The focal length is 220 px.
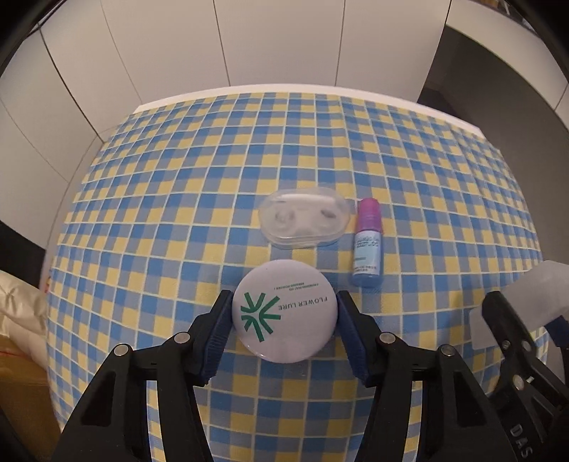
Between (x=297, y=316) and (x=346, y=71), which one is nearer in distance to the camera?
(x=297, y=316)

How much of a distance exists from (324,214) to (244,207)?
4.7 cm

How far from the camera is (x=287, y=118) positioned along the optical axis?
0.513ft

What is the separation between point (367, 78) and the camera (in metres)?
0.692

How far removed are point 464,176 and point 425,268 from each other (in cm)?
10.7

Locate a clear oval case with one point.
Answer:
(302,222)

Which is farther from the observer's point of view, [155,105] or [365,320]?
[155,105]

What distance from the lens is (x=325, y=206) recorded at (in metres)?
0.122

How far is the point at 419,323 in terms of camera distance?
0.097m

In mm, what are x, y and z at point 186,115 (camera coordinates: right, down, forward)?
(-91, -119, 168)

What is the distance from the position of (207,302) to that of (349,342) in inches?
2.83

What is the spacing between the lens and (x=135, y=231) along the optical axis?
12.2 centimetres

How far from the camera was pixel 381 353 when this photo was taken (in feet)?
0.224

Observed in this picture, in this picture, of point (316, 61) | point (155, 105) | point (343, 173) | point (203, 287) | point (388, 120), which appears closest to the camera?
point (203, 287)

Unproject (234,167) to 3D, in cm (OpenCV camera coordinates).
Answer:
(-3.2, -4.9, 13.8)

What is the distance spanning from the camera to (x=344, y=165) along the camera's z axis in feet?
0.446

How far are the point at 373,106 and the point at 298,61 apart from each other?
751 millimetres

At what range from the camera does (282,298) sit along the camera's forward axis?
100 mm

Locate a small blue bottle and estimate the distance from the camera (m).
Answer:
(368, 245), 0.111 m

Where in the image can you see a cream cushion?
(18, 309)

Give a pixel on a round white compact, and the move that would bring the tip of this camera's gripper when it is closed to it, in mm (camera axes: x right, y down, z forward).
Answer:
[285,320], offset (1, 2, -34)
